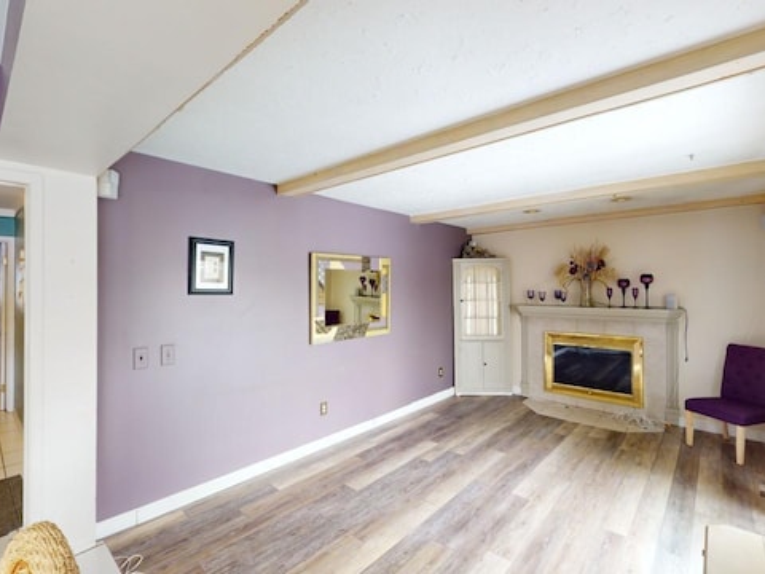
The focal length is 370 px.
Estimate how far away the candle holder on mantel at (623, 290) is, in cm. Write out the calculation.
Edges: (623, 278), (623, 307)
True size ~ 32.9 cm
Apparent size = 307 - 278 = 29 px
Depth = focal length * true size / apparent size = 370 * 32.9 / 29 = 419.8 cm
